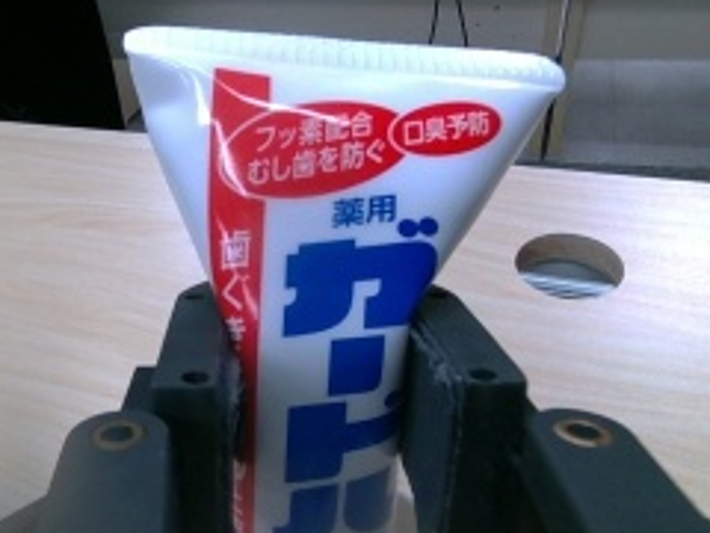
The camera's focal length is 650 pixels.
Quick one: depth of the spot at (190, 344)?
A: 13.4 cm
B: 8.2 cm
B
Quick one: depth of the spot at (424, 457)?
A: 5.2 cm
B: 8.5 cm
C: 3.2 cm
B
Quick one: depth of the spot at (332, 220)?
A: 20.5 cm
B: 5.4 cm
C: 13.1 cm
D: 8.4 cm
D
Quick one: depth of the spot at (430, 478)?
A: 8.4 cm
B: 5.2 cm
A
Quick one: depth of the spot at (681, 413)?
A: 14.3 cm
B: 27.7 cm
B
